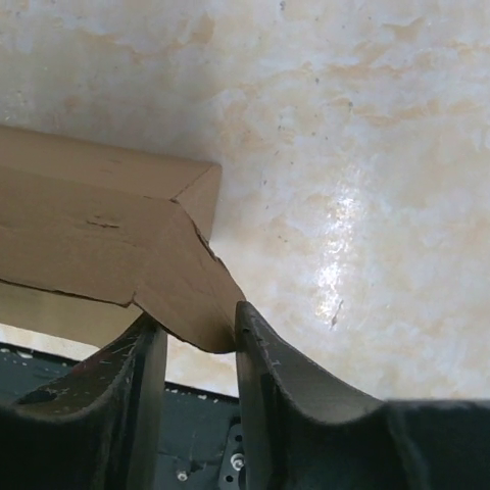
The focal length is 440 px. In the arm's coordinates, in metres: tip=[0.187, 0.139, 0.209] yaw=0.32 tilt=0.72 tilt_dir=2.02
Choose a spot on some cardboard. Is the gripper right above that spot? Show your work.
Cardboard: at (72, 218)
Spot straight below the gripper: (200, 308)
Gap right in the picture ≈ -0.045 m
Gap up in the picture ≈ 0.030 m
Picture right, in the arm's axes = (cos(yaw), sin(yaw)) = (cos(0.32), sin(0.32)) = (0.949, 0.315)
Picture up, in the arm's axes = (-sin(yaw), cos(yaw)) = (-0.315, 0.949)
Move = gap right × picture right + gap up × picture up = -0.045 × (0.949, 0.315) + 0.030 × (-0.315, 0.949) = (-0.052, 0.014) m
Target = tip + move = (0.187, 0.139) + (-0.052, 0.014) = (0.135, 0.153) m
Distance to move = √((-0.052)² + 0.014²) = 0.054 m
Lined up (within 0.02 m)? 0.054 ≥ 0.02, so no
